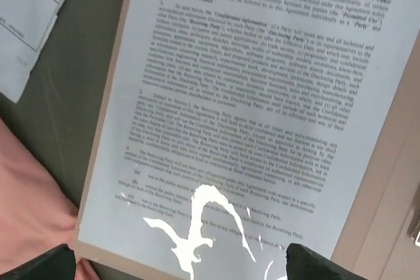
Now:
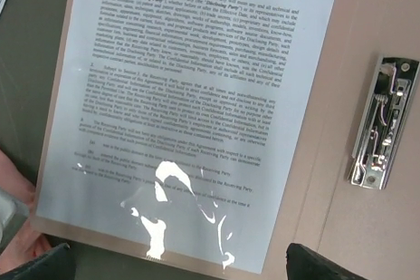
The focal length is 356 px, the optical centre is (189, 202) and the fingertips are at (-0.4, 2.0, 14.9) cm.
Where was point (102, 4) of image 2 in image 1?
[155, 27]
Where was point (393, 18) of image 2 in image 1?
out of view
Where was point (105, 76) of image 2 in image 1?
[154, 105]
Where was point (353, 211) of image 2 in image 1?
[414, 270]
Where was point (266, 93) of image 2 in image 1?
[327, 136]
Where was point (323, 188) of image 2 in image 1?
[382, 242]
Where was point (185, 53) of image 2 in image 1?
[241, 86]
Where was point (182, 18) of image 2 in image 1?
[240, 48]
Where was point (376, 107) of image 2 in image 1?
out of view
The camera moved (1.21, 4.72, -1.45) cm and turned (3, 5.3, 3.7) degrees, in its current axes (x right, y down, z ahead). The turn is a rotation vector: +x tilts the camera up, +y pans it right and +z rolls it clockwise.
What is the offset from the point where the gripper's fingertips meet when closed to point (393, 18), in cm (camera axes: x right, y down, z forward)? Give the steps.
Same point in image 1: out of view, so can't triangulate
Depth ≈ 26.2 cm
Right of the camera ≈ 15.3 cm
Down from the camera ≈ -13.7 cm
Offset = (right, down, depth) − fingertips = (15.3, -13.7, 26.2) − (-0.4, 2.0, 14.9) = (15.7, -15.7, 11.3) cm
Would the fingertips close on that exact spot? no
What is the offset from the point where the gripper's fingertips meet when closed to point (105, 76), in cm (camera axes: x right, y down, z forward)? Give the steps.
Same point in image 1: (154, 105)
Lens distortion: small
Corrected for the turn = (154, 105) rotated by (-3, -5.3, -3.7) degrees = (115, 127)
Shift in y = 127 − 76 = 51 px
Pixels from centre = 127 − 202 = -75 px
Depth = (focal length × move down − pixels from centre × move ahead) ÷ shift = (356 × 4.72 − (-75) × (-1.45)) ÷ 51 = (1680.32 − 108.75) ÷ 51 = 1571.57 ÷ 51 = 30.8 cm
Right of the camera = (x − centre x) × depth ÷ focal length = (105 − 189) × 30.8 ÷ 356 = -7.3 cm
Down from the camera = (y − centre y) × depth ÷ focal length = (76 − 202) × 30.8 ÷ 356 = -10.9 cm
Offset = (right, down, depth) − fingertips = (-7.3, -10.9, 30.8) − (-0.4, 2.0, 14.9) = (-6.9, -12.9, 15.9) cm
Would the fingertips close on that exact spot? no
